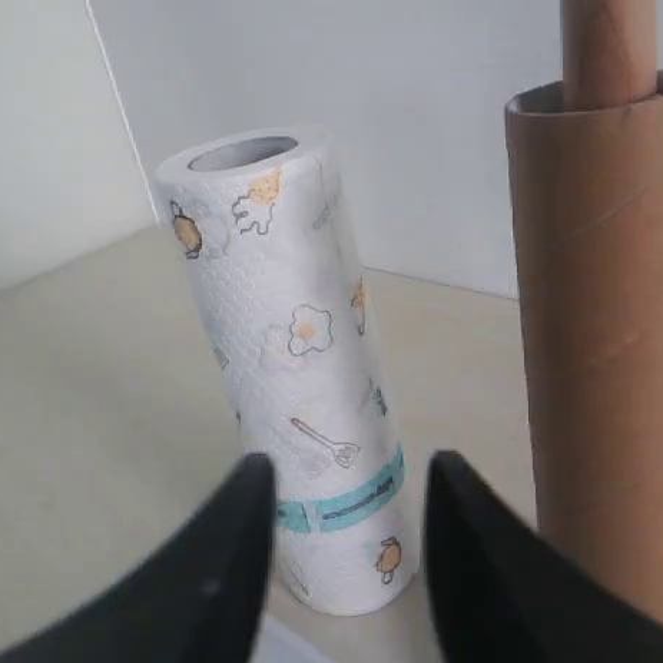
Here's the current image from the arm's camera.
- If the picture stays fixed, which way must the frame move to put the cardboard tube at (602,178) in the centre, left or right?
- right
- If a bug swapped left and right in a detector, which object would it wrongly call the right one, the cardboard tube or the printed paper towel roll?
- the printed paper towel roll
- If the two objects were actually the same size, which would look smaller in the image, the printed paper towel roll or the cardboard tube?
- the printed paper towel roll
